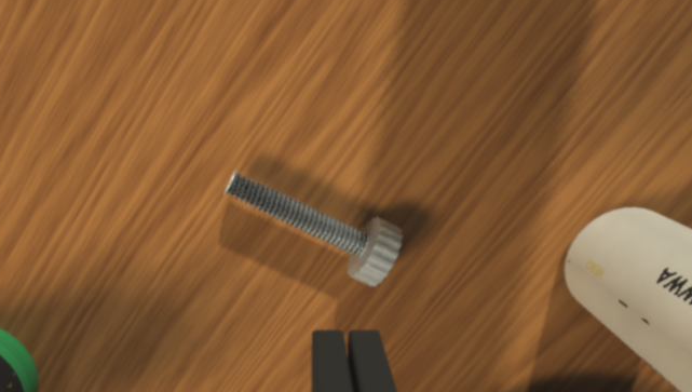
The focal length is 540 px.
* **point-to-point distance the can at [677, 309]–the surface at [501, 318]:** 8.9 cm
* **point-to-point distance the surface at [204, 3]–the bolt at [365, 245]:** 11.9 cm
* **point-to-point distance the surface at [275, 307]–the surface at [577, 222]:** 14.6 cm
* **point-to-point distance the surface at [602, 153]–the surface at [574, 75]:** 3.9 cm
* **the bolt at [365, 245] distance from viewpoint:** 23.3 cm
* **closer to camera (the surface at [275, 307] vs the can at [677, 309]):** the can at [677, 309]
